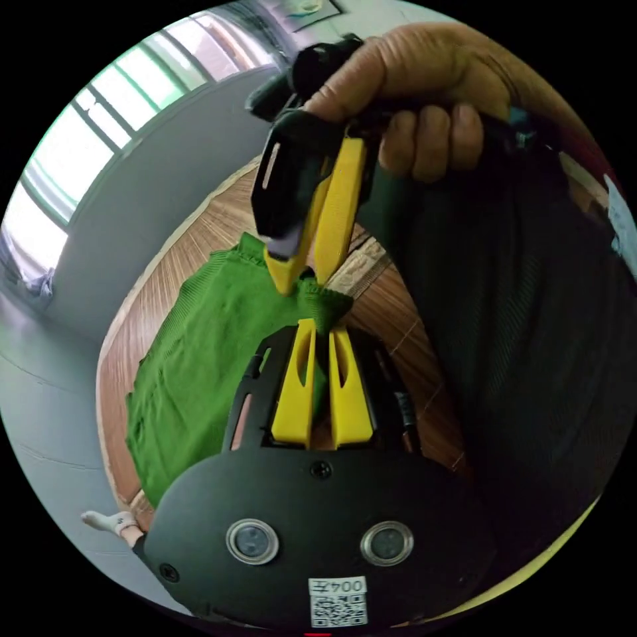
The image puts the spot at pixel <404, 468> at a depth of two inches.
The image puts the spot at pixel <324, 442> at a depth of seven inches.
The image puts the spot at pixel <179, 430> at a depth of eight inches.
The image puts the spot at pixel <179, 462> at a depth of seven inches.
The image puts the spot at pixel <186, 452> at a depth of seven inches.
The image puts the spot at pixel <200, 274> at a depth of fourteen inches.
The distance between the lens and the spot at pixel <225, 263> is thirteen inches.
